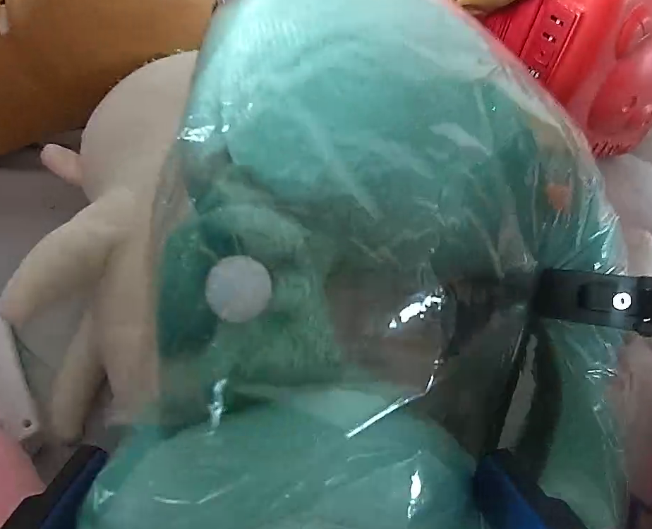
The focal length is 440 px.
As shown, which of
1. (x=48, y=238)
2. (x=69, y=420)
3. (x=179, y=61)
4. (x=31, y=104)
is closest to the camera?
(x=48, y=238)

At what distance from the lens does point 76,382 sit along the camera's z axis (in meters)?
0.187

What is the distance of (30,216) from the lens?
0.835ft

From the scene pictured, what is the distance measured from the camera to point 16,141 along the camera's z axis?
0.847 ft

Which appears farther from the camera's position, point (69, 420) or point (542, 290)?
point (69, 420)

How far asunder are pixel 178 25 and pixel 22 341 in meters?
0.215

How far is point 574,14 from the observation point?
24.1cm

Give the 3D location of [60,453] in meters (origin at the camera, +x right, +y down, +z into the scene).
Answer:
(-0.137, 0.094, 0.178)

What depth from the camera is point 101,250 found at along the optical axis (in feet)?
0.512

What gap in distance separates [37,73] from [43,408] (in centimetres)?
20.7

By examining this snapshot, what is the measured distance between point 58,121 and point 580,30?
37.6 cm

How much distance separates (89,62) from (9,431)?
217 mm

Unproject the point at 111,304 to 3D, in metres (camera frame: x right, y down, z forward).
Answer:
(-0.082, 0.014, 0.153)

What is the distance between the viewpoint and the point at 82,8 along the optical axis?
0.663 feet

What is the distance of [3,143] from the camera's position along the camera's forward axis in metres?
0.254

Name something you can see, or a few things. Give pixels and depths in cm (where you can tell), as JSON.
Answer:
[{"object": "big teal plush toy", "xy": [347, 187]}, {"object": "brown plush", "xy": [22, 54], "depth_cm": 20.4}, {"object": "cream plush", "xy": [106, 243], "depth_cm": 15.7}, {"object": "red case", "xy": [593, 25], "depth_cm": 23.9}]

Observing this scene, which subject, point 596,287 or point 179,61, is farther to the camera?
point 179,61

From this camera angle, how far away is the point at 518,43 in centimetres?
28.9
